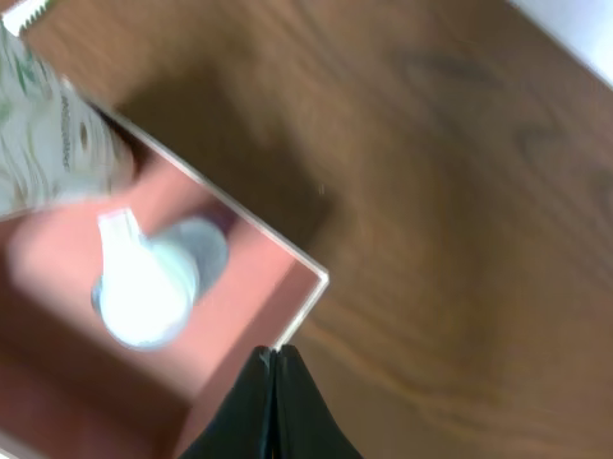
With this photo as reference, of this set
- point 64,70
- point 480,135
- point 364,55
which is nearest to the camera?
point 64,70

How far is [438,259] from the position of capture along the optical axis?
14.71 inches

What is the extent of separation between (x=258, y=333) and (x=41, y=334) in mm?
167

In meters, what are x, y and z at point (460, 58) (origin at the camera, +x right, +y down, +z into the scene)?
(0.133, -0.149, 0.370)

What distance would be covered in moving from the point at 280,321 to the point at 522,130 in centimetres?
28.3

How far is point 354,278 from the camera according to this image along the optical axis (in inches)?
14.03

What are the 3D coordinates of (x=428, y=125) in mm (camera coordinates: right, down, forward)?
(104, -90, 366)

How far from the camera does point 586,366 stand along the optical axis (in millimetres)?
417

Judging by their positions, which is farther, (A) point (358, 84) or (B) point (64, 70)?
(A) point (358, 84)

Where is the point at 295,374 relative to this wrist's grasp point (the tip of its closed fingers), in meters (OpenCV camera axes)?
(0.006, -0.008, -0.018)

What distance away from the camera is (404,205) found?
363 millimetres

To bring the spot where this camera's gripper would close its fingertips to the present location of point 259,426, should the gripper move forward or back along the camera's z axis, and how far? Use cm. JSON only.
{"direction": "back", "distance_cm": 3.4}

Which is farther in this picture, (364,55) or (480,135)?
(480,135)

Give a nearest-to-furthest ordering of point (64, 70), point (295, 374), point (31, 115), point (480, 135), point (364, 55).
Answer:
1. point (295, 374)
2. point (31, 115)
3. point (64, 70)
4. point (364, 55)
5. point (480, 135)

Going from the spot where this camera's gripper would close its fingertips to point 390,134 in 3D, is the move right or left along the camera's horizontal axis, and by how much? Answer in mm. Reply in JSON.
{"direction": "right", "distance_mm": 78}

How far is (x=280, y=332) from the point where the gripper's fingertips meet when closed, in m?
0.17

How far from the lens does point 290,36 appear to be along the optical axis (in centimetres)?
33.3

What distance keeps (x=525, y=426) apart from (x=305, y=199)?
30.0 centimetres

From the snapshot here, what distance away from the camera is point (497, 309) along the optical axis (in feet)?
1.28

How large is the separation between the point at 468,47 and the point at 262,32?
0.592 feet

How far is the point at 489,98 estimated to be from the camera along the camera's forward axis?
0.38 metres

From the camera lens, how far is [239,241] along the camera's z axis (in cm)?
33.1

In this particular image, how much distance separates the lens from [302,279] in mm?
292

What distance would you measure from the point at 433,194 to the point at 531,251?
0.366 ft

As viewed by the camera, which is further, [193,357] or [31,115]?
[193,357]

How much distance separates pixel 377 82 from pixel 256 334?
0.23 m

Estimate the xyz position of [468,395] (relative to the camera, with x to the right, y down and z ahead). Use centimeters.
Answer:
(14.5, 15.1, 38.8)
